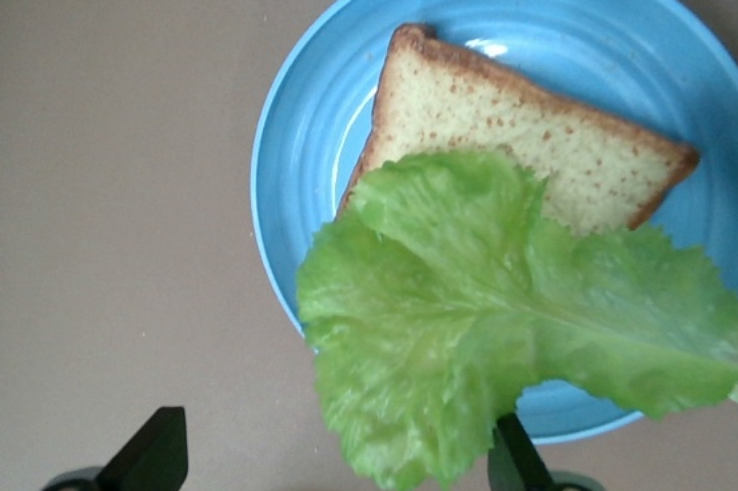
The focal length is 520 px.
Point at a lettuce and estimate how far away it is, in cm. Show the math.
Pixel: (446, 298)
Edge pixels: (310, 344), (714, 266)
Size in pixels = sqrt((714 - 310)**2 + (344 - 266)**2) = 411 px
Real size ~ 11.2 cm
Distance = focal length * real size / size in pixels = 520 * 11.2 / 411 = 14.2 cm
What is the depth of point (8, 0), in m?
0.290
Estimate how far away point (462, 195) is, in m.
0.153
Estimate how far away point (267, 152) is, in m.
0.223
